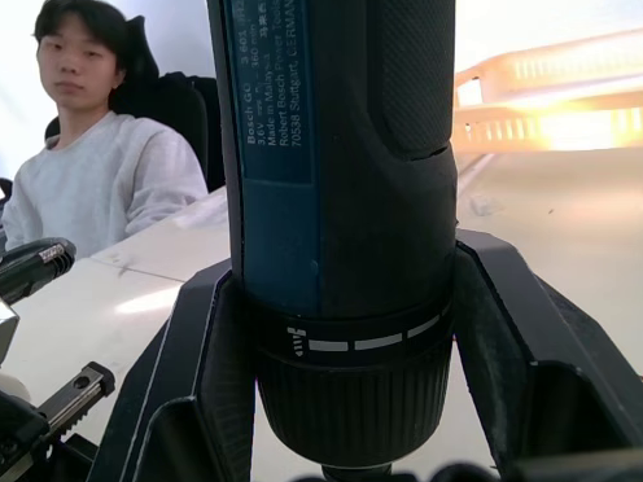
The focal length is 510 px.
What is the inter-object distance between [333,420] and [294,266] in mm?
29

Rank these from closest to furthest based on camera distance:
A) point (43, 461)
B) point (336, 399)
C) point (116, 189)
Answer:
point (336, 399) → point (43, 461) → point (116, 189)

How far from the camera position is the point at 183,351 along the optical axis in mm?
68

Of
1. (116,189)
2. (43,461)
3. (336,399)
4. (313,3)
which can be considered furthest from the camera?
(116,189)

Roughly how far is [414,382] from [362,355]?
0.042 ft

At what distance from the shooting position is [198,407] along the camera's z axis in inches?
2.40

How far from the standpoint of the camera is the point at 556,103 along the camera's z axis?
0.359 m

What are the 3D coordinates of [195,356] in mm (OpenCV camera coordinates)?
(-17, 15, 66)

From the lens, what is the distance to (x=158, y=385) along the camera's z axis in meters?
0.063

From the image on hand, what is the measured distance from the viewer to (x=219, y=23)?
0.067 meters

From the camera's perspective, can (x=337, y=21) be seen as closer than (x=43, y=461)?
Yes

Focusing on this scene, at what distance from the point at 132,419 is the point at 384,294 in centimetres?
3.8

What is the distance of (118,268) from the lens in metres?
0.551

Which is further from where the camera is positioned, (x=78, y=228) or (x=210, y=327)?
(x=78, y=228)

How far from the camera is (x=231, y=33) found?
66 millimetres

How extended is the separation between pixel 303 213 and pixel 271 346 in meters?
0.025

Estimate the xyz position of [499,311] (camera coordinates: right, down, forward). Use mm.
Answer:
(24, 9, 68)

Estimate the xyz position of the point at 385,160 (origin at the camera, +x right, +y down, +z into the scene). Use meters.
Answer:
(0.009, -0.011, 0.068)

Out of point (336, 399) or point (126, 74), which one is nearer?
point (336, 399)

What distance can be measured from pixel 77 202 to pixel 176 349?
994mm

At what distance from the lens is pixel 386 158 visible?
0.068 meters

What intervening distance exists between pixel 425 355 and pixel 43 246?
5.05 inches

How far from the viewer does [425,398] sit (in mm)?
90
